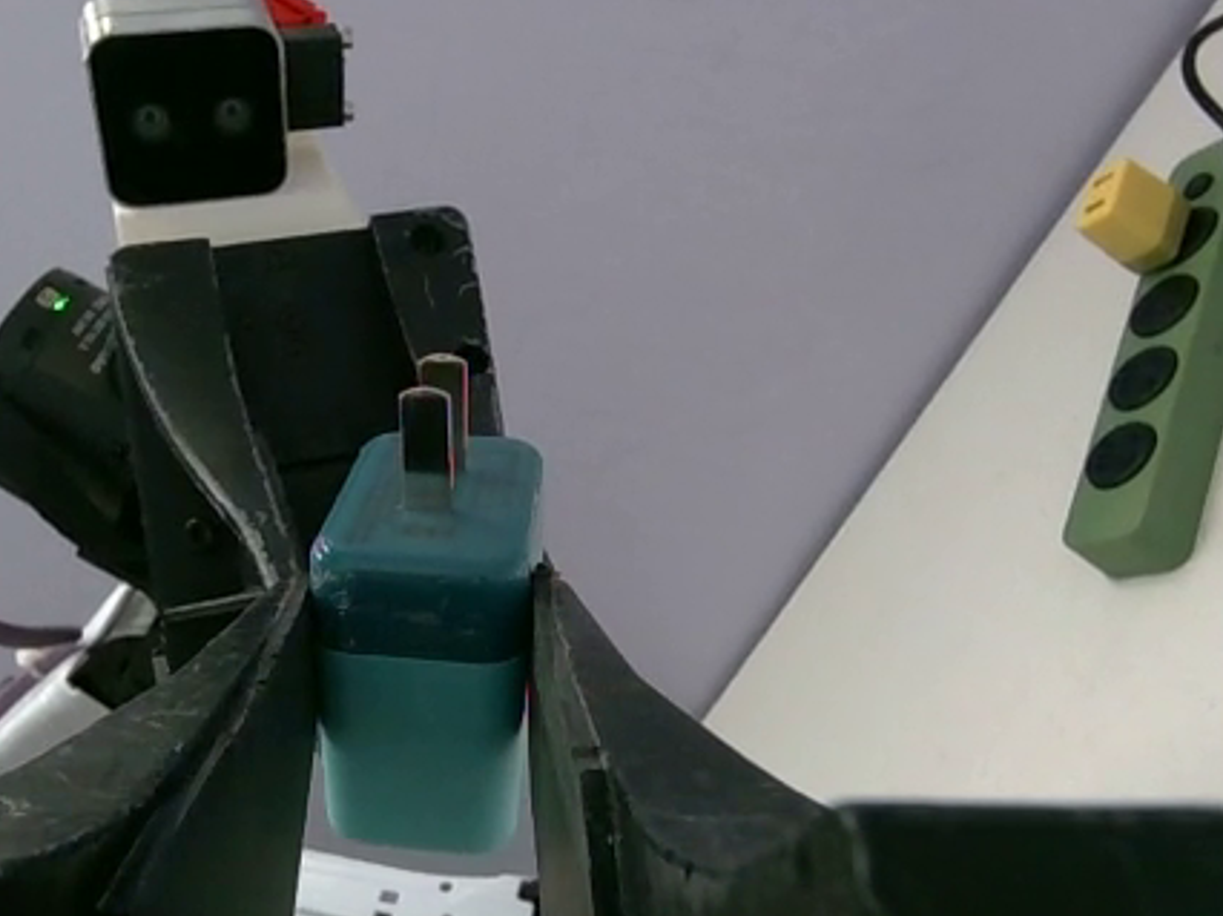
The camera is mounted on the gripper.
(1) Would you mind estimating how wide the yellow plug at pixel (1126, 213) is?
Solution: 0.052 metres
(2) Can you tell how far the yellow plug at pixel (1126, 213) is from the camera?
Solution: 0.558 metres
(3) Tell me the distance from the viewpoint to the green power strip at pixel (1201, 354).
Solution: 0.520 metres
